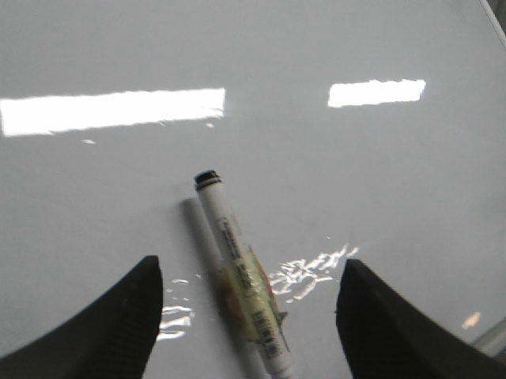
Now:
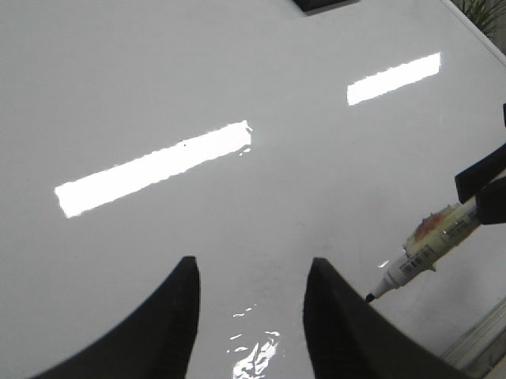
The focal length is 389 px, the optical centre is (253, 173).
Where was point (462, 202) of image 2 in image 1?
moved
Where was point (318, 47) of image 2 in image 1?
out of view
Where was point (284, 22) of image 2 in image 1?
out of view
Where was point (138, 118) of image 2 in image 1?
out of view
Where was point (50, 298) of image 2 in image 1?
out of view
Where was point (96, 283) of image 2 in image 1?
out of view
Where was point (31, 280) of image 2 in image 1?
out of view
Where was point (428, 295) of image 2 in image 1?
hidden
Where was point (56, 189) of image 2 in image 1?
out of view
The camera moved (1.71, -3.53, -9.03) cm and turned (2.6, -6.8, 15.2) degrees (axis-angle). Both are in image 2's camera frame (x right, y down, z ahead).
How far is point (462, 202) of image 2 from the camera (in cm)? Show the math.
In image 1: it moved, so can't triangulate
Depth by eye: about 24.5 cm
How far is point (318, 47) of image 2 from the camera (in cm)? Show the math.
In image 1: out of view, so can't triangulate
Depth by eye: about 50.1 cm
